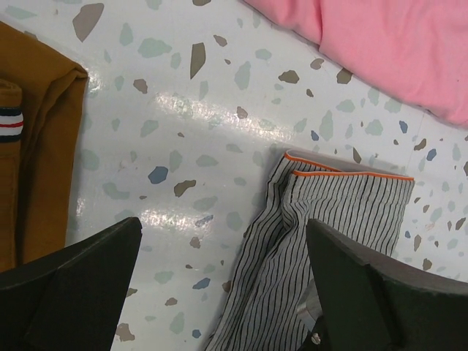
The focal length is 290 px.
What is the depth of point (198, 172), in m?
0.228
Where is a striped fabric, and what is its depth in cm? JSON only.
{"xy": [10, 115], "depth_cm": 14.0}
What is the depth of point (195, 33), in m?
0.206
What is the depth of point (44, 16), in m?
0.174
